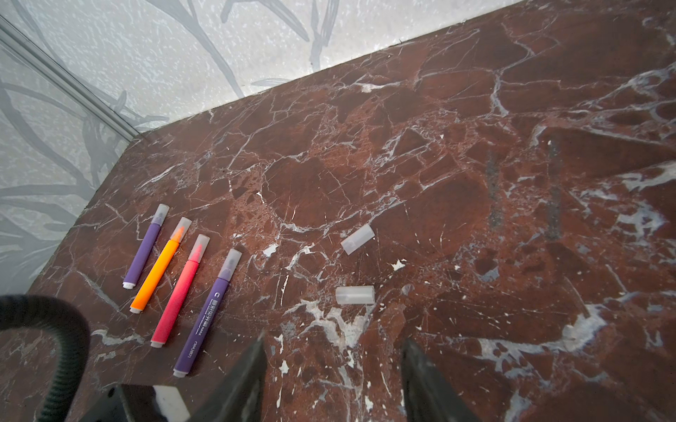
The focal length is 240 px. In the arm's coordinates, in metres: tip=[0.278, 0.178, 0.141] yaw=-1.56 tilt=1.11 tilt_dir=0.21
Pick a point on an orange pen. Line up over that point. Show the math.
Orange pen: at (158, 270)
Spot straight below the gripper: (390, 371)
Error right in the picture ≈ -0.312 m
Error up in the picture ≈ 0.117 m
Picture right, in the arm's axes = (cos(yaw), sin(yaw)) = (cos(-1.56), sin(-1.56)) = (0.011, -1.000)
Picture up, in the arm's axes = (-sin(yaw), cos(yaw)) = (1.000, 0.011)
Move = error right * picture right + error up * picture up = -0.312 * (0.011, -1.000) + 0.117 * (1.000, 0.011) = (0.114, 0.313) m
Goal = tip + move = (0.278, 0.178) + (0.114, 0.313) = (0.392, 0.491) m
Length of the move = sqrt(0.114^2 + 0.313^2) = 0.333 m
Lined up already (within 0.02 m)? 0.333 >= 0.02, so no
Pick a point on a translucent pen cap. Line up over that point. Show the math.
Translucent pen cap: at (233, 257)
Spot straight below the gripper: (390, 371)
Error right in the picture ≈ -0.180 m
Error up in the picture ≈ 0.117 m
Picture right, in the arm's axes = (cos(yaw), sin(yaw)) = (cos(-1.56), sin(-1.56)) = (0.011, -1.000)
Picture up, in the arm's axes = (-sin(yaw), cos(yaw)) = (1.000, 0.011)
Move = error right * picture right + error up * picture up = -0.180 * (0.011, -1.000) + 0.117 * (1.000, 0.011) = (0.115, 0.181) m
Goal = tip + move = (0.278, 0.178) + (0.115, 0.181) = (0.393, 0.359) m
Length of the move = sqrt(0.115^2 + 0.181^2) = 0.214 m
Lined up already (within 0.02 m)? 0.214 >= 0.02, so no
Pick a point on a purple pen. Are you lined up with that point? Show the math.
Purple pen: at (193, 343)
Spot straight below the gripper: (390, 371)
Error right in the picture ≈ -0.207 m
Error up in the picture ≈ 0.025 m
Picture right, in the arm's axes = (cos(yaw), sin(yaw)) = (cos(-1.56), sin(-1.56)) = (0.011, -1.000)
Picture up, in the arm's axes = (-sin(yaw), cos(yaw)) = (1.000, 0.011)
Move = error right * picture right + error up * picture up = -0.207 * (0.011, -1.000) + 0.025 * (1.000, 0.011) = (0.023, 0.207) m
Goal = tip + move = (0.278, 0.178) + (0.023, 0.207) = (0.301, 0.385) m
Length of the move = sqrt(0.023^2 + 0.207^2) = 0.208 m
Lined up (within 0.02 m)? 0.208 >= 0.02, so no
